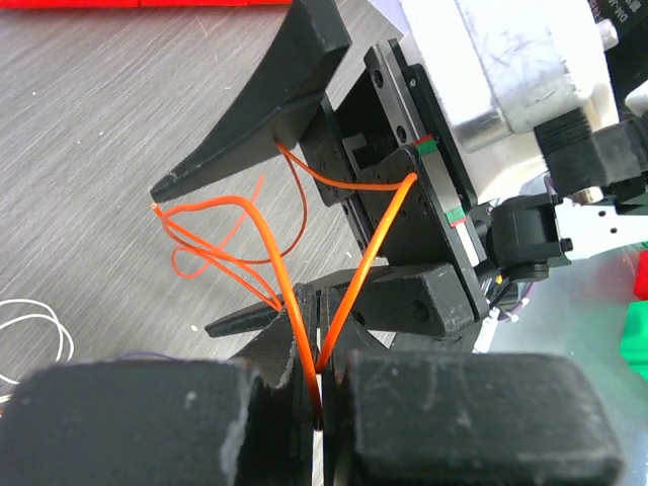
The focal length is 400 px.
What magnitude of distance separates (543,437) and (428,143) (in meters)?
0.108

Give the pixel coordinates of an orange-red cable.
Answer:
(272, 249)

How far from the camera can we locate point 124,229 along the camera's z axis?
1.192ft

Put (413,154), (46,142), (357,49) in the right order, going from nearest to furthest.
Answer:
(413,154) → (46,142) → (357,49)

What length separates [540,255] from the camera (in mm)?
393

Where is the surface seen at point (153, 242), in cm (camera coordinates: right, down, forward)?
(-16.1, -0.3, 37.2)

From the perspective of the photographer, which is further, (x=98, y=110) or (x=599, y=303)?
(x=599, y=303)

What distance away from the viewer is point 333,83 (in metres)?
0.511

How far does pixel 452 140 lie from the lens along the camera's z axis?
127mm

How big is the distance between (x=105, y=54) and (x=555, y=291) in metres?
0.658

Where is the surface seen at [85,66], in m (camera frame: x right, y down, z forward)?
(-0.234, -0.175, 0.384)

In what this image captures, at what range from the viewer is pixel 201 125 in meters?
0.421

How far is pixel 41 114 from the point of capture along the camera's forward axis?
1.171 ft

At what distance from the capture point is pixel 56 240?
0.338 meters

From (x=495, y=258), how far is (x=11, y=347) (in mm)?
457

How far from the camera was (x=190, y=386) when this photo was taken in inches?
1.27

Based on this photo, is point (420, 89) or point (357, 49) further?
point (357, 49)

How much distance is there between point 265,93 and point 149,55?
1.136 feet
